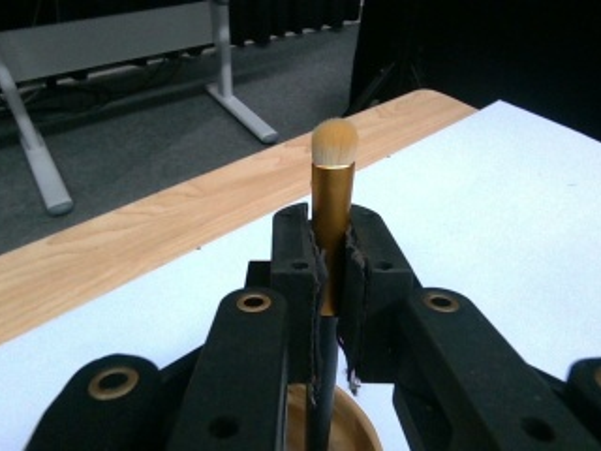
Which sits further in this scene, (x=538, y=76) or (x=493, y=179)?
(x=538, y=76)

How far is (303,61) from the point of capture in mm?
2073

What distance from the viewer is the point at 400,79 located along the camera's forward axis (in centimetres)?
137.0

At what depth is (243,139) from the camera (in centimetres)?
154.1

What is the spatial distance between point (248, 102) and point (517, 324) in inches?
63.89

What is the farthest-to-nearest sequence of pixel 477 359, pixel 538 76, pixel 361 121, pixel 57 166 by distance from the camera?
pixel 57 166
pixel 538 76
pixel 361 121
pixel 477 359

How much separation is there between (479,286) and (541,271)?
51 mm

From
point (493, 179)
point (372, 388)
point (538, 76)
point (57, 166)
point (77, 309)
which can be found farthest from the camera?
point (57, 166)

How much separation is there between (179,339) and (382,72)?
4.294 feet

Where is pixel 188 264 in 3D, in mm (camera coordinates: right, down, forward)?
(-76, 26, 276)

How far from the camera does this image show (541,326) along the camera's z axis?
25.7cm

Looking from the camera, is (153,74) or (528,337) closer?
(528,337)

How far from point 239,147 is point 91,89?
2.664 feet

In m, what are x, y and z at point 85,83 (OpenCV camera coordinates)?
(-0.969, -0.639, 1.792)

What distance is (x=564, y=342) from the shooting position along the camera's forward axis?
9.82 inches

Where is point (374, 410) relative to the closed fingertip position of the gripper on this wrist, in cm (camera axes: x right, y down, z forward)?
(3.3, 8.9, 9.9)

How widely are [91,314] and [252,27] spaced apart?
2.163m

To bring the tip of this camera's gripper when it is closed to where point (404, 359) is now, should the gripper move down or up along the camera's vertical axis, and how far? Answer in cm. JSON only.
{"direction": "down", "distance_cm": 1.8}

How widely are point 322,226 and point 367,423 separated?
64mm

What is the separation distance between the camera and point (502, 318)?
10.21 inches

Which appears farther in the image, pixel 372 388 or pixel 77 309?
pixel 77 309

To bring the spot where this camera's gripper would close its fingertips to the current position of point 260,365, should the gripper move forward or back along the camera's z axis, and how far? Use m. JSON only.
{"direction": "back", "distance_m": 0.056}

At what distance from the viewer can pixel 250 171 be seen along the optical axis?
15.36 inches

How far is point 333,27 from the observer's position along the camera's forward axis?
245.5 cm

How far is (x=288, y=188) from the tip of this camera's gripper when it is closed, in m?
0.264

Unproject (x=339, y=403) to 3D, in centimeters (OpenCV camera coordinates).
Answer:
(1.2, 5.5, 12.6)

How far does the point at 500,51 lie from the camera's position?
112.9cm
